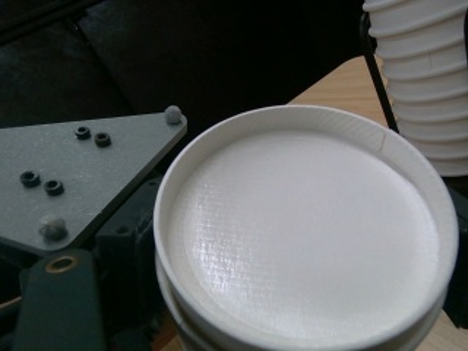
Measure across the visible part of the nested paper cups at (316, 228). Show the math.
True size ≈ 6.2 cm
Edges: (154, 228), (457, 228)
Size in the image = 457 - 154 = 303 px
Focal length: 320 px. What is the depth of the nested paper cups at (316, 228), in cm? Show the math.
Depth = focal length * true size / size in the image = 320 * 6.2 / 303 = 6.5 cm
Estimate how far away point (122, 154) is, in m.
0.099
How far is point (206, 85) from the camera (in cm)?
120.0
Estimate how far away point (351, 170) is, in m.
0.080
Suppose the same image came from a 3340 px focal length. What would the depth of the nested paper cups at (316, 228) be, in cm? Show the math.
Depth = focal length * true size / size in the image = 3340 * 6.2 / 303 = 68.3 cm
